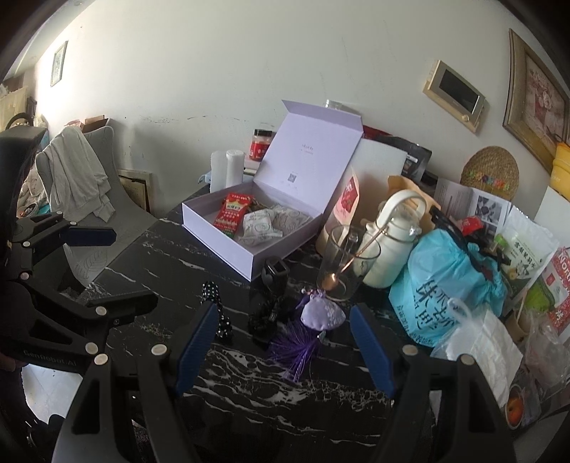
the spot at pixel (x=264, y=309) depth (centimetres) ... 31.8
distance camera to the spot at pixel (x=283, y=137) (centimetres) ... 53.7
nearer the camera, the spot at pixel (x=131, y=87) or the spot at pixel (x=212, y=296) ... spot at pixel (x=212, y=296)
